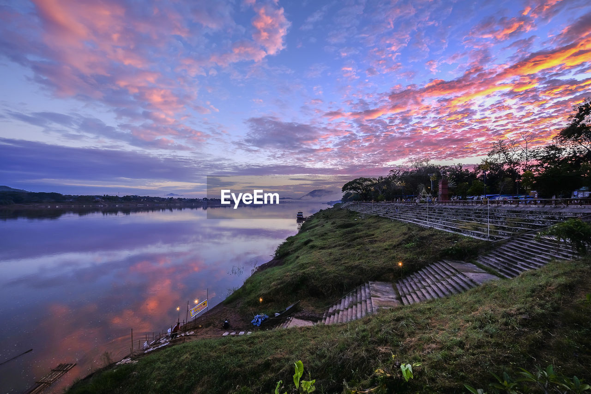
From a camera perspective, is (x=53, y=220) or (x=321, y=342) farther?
(x=53, y=220)

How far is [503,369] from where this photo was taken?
14.1 ft

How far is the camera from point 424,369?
4844 mm

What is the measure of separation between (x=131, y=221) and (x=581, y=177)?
311 feet

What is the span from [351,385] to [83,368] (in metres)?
14.5

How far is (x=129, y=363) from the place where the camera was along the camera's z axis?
34.3 feet

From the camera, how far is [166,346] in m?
12.5

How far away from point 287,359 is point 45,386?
475 inches

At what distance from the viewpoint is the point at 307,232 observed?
4181cm

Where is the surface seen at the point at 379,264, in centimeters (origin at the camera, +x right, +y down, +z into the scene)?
(582, 471, 1627)

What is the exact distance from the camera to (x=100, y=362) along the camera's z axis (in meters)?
12.2

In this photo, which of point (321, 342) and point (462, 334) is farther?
point (321, 342)

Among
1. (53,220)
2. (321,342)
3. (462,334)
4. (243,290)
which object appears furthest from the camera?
(53,220)

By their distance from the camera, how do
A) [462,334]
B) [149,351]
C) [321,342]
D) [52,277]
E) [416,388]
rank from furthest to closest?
1. [52,277]
2. [149,351]
3. [321,342]
4. [462,334]
5. [416,388]

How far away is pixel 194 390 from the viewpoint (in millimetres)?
7629

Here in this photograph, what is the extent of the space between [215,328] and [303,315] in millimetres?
5382

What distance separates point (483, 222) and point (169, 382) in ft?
75.1

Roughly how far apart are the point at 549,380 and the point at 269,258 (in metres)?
32.2

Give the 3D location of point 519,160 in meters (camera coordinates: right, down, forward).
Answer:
(41.58, -6.77, 43.47)

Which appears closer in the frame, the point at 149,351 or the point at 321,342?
the point at 321,342

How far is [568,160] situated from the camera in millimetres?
31391

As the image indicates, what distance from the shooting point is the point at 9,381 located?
11086 mm

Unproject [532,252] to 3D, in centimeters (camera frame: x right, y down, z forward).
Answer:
(1166, 272, 1152)
